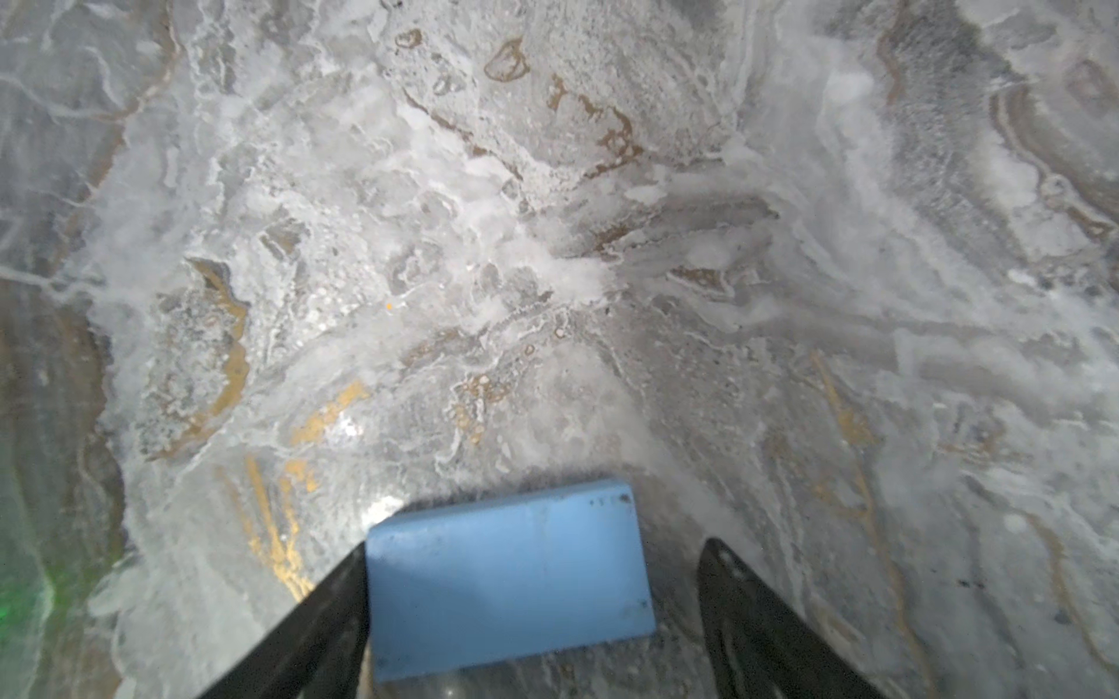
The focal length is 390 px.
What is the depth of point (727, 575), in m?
0.09
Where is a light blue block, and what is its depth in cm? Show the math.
Position in the image: (507, 578)
Edge pixels: (370, 601), (642, 555)
Apparent size = √((642 − 370)² + (601 − 555)²) = 276 px
True size ≈ 5.9 cm
Distance = focal length × true size ÷ apparent size = 390 × 5.9 ÷ 276 = 8.3 cm
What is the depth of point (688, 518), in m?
0.10
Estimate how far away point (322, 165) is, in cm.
11.8
